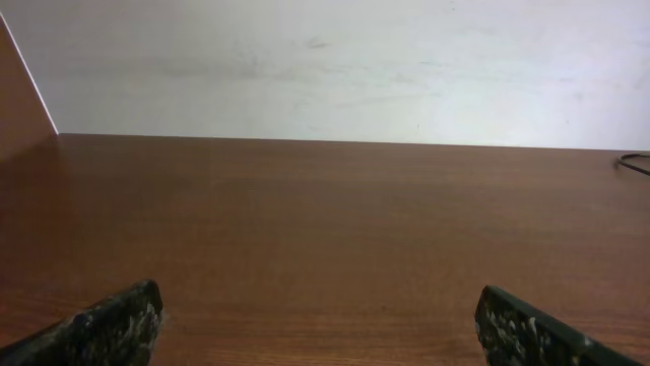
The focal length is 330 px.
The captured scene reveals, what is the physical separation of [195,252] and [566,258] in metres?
0.41

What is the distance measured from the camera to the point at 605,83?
0.55 m

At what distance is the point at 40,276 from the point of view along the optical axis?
33.0 centimetres

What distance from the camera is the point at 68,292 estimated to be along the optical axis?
31.2 cm

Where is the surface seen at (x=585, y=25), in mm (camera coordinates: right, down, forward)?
(407, -247, 511)

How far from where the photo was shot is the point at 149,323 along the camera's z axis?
8.8 centimetres

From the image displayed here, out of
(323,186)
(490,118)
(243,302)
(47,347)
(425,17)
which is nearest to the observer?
(47,347)

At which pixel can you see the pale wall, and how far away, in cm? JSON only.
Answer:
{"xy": [335, 61], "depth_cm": 56.0}

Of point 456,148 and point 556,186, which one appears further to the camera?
point 456,148

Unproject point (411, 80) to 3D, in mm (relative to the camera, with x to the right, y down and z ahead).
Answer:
(149, -178, 569)

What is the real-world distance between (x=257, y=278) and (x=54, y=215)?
0.30m

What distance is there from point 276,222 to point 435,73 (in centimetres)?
37.3

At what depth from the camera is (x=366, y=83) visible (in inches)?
22.72

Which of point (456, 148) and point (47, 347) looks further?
point (456, 148)

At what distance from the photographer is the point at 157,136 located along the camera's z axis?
64.7 cm

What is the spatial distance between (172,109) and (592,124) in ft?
2.54

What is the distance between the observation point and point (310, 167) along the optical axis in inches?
21.30

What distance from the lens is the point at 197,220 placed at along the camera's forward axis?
16.31 inches
